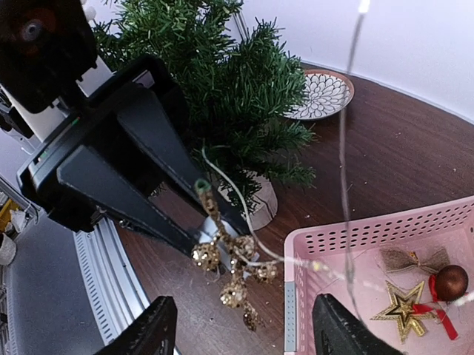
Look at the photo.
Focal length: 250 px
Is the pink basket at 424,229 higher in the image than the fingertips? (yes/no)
yes

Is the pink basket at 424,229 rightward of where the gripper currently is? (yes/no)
yes

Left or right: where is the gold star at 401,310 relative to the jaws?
right

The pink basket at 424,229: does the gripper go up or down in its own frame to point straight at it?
down

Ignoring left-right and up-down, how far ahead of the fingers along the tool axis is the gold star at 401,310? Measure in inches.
about 3.7 inches

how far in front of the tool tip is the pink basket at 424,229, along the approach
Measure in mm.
about 164 millimetres

